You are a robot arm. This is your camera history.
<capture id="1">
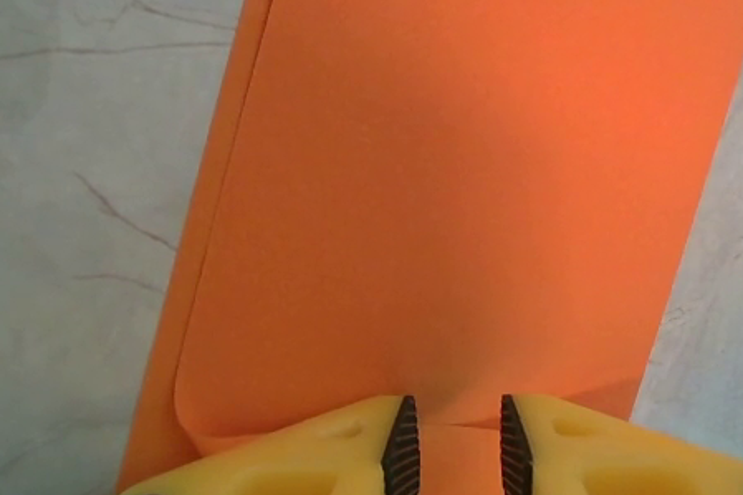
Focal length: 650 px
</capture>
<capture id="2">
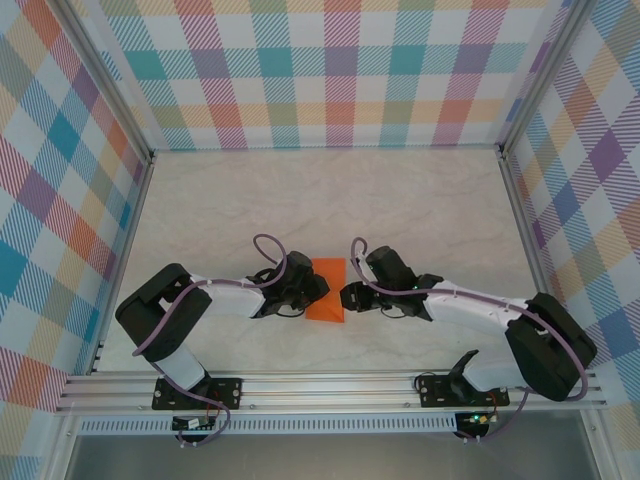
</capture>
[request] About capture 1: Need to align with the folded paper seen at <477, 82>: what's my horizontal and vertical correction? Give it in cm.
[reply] 0.3 centimeters right; 4.5 centimeters up
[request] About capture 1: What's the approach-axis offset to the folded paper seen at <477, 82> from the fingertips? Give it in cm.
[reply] approx. 2.0 centimeters
